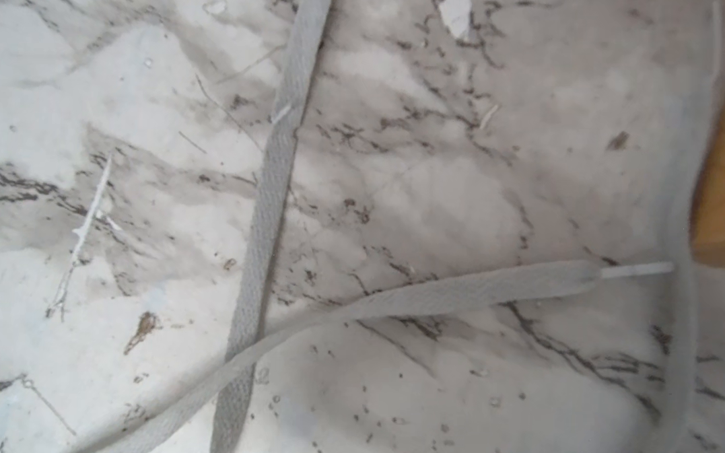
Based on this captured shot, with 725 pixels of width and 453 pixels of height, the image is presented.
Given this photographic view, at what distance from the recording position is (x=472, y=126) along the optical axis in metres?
0.127

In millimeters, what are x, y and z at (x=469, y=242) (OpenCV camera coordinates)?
(28, 5, 124)

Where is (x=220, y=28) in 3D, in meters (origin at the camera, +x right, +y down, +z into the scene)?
(-0.041, -0.051, 0.130)

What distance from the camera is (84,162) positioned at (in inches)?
4.96

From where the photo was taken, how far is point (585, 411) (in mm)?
120

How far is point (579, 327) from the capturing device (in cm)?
12.2

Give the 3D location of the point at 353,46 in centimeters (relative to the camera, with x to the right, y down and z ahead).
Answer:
(-0.3, -4.5, 12.9)

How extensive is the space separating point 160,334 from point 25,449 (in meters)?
0.053

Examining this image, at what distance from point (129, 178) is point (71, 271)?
31 millimetres

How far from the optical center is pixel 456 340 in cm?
12.2

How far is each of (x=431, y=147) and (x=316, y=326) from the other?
55 mm

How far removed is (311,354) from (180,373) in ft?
0.125

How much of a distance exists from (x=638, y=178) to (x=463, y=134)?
4.5 centimetres

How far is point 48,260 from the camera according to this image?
0.404 ft

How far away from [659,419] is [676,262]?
38mm

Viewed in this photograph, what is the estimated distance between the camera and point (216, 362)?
121 millimetres

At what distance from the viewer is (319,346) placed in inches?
4.78

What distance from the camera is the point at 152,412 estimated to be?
0.391 ft
